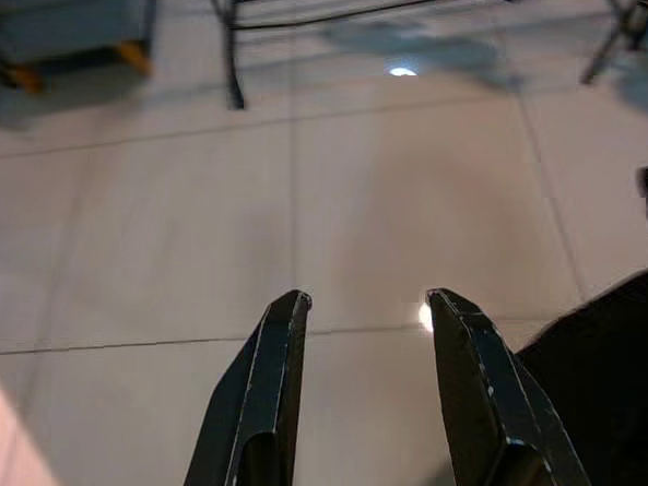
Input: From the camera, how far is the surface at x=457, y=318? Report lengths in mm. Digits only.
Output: 88
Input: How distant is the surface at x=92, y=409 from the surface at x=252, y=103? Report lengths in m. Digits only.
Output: 0.761
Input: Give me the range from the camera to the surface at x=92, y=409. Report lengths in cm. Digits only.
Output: 85.7
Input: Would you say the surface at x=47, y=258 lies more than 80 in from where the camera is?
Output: no
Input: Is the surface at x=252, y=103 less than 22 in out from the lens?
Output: no
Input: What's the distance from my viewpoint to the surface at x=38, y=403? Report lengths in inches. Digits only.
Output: 34.5
